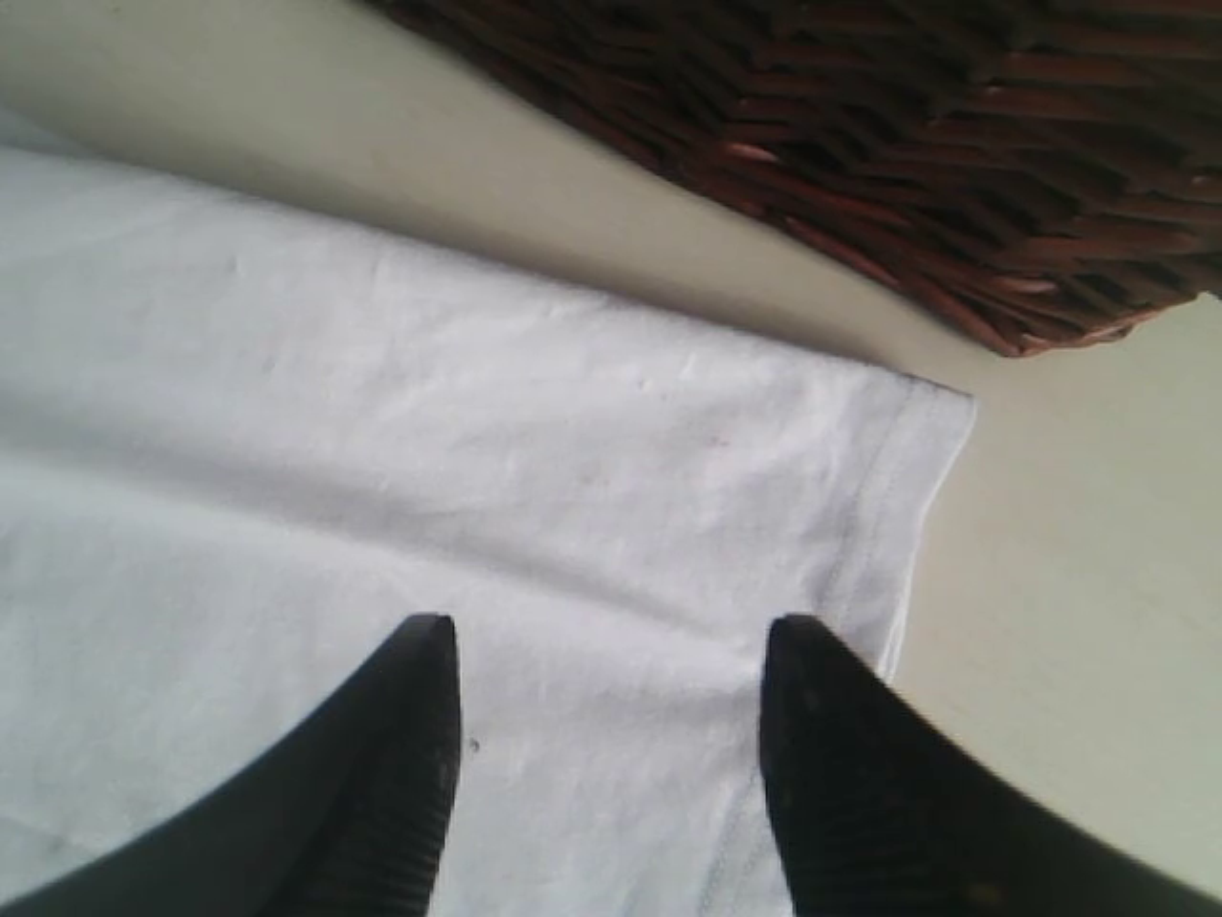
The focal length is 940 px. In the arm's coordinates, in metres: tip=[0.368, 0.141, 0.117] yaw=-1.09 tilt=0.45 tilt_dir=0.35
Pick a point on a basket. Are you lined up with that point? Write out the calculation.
Basket: pixel (1007, 161)
Going straight down, the gripper lands at: (561, 583)
Gap right in the image: about 0.087 m
Gap up in the image: about 0.093 m
Image right, in the arm's axes = (cos(yaw), sin(yaw)) = (cos(-1.09), sin(-1.09)) = (0.462, -0.887)
Image up, in the arm's axes = (-sin(yaw), cos(yaw)) = (0.887, 0.462)
Move = gap right * image right + gap up * image up = 0.087 * (0.462, -0.887) + 0.093 * (0.887, 0.462) = (0.123, -0.034) m
Target = tip + move = (0.368, 0.141) + (0.123, -0.034) = (0.491, 0.107) m
Length of the move = sqrt(0.123^2 + (-0.034)^2) = 0.128 m
Lined up (within 0.02 m)? 0.128 >= 0.02, so no
